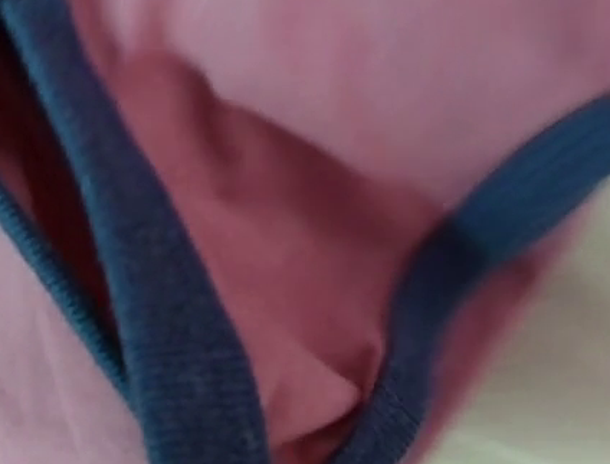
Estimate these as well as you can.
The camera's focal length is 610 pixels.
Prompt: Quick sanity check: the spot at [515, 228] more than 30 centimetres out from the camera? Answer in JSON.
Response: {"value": false}

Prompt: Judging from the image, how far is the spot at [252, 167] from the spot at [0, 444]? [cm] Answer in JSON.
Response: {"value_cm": 9.7}

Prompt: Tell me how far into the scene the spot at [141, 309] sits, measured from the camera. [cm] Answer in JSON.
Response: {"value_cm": 7.6}

